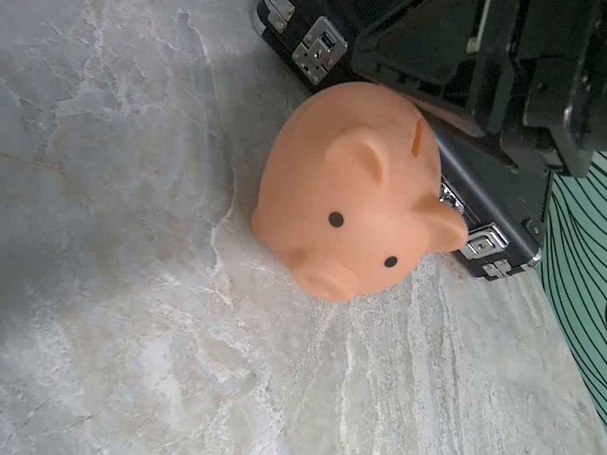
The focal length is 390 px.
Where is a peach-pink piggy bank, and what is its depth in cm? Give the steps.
Pixel: (345, 196)
Endpoints: (299, 105), (399, 282)
Size in the image = √((399 − 299)² + (282 − 105)²) = 203 px
Actual size ≈ 10.6 cm
Distance = focal length × actual size ÷ size in the image = 390 × 10.6 ÷ 203 = 20.4 cm
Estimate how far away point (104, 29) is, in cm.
23.5
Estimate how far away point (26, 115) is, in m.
0.20
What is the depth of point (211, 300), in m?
0.23
